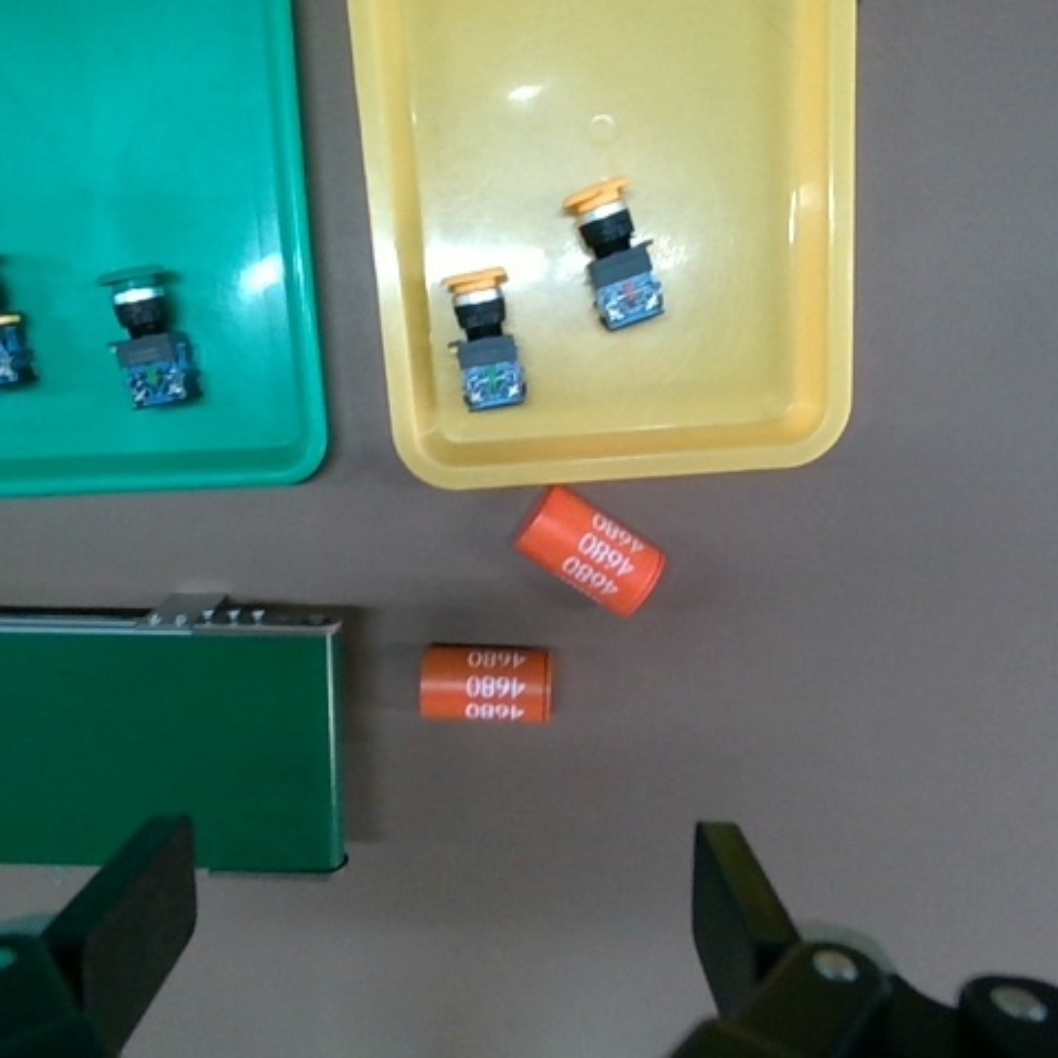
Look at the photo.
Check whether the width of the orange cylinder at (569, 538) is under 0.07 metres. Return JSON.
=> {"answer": true}
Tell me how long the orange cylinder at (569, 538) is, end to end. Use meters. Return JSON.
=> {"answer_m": 0.084}
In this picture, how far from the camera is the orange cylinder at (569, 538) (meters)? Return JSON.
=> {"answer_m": 0.499}
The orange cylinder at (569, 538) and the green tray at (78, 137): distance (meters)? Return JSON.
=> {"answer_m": 0.368}
